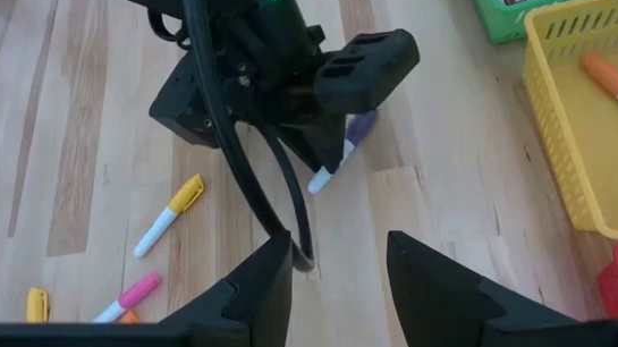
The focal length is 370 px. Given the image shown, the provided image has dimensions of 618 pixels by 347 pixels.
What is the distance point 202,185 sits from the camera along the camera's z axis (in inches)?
12.68

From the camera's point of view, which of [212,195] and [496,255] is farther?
[212,195]

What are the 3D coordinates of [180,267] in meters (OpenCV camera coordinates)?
(-0.108, 0.079, 0.307)

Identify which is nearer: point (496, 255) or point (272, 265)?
point (272, 265)

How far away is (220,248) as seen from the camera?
30.4 cm

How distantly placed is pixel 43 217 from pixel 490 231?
40.6 centimetres

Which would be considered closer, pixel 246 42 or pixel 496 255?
pixel 246 42

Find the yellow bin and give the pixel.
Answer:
[586,155]

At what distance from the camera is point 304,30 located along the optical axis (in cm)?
23.4

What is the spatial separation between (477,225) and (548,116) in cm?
8.6

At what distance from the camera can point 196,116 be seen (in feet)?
0.691

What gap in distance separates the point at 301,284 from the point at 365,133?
0.132 meters

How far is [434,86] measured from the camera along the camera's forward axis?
1.005 feet

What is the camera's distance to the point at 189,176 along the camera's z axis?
1.098 feet

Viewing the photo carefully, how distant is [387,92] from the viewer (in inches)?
7.67

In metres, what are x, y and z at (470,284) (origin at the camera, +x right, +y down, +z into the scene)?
(0.031, 0.021, 0.071)

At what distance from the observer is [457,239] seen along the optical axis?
26.3 centimetres

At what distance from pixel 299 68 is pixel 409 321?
18.1 centimetres
